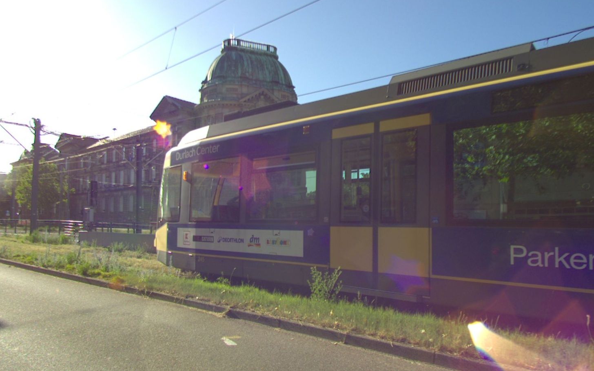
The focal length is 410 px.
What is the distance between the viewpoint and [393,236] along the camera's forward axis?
5.56 meters

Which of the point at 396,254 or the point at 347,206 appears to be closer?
the point at 396,254

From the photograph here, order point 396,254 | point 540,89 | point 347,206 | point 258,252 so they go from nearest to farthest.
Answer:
point 540,89
point 396,254
point 347,206
point 258,252

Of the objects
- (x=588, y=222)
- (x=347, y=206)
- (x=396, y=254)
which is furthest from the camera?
(x=347, y=206)

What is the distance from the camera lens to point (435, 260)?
5.23 metres

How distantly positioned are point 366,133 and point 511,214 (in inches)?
88.7

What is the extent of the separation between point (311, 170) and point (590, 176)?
165 inches

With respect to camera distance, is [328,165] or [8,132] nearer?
[328,165]

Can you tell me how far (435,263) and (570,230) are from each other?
1.47 m

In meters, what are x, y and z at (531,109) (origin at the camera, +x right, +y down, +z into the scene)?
(2.60, -0.82, 4.73)

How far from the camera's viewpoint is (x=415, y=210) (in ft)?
18.0

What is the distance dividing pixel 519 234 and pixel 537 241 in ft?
0.61

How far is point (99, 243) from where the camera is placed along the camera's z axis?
1823cm

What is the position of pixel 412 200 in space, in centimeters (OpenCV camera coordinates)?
(154, 20, 551)

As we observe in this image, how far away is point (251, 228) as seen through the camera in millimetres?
7293

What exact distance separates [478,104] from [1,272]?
11535mm

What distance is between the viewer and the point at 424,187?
18.0 feet

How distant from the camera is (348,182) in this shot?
6.25 metres

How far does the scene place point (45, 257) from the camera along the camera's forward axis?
1234 centimetres

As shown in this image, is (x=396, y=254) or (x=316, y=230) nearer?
(x=396, y=254)

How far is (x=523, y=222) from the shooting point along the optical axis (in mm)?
4675

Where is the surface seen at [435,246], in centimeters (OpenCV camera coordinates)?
(175, 76, 524)

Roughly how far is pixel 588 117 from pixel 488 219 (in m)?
2.75
